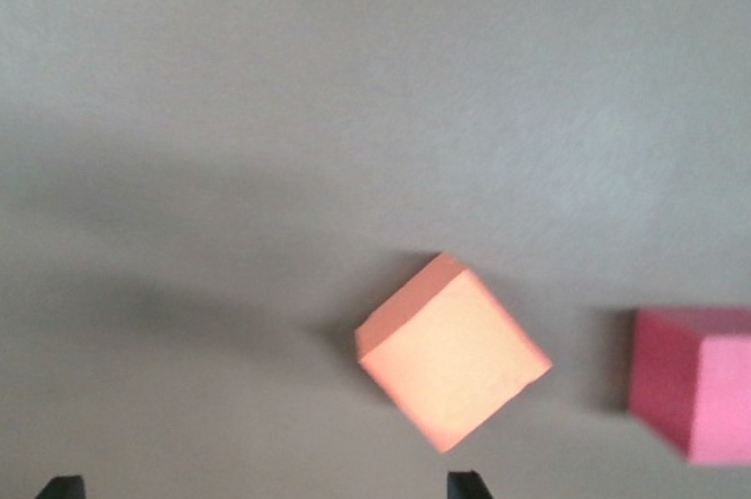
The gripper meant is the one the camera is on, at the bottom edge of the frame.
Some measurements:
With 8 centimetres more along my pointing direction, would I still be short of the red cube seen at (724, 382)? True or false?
true

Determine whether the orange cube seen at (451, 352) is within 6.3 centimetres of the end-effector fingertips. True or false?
false

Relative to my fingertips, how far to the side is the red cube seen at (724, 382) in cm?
19.5 centimetres to the right

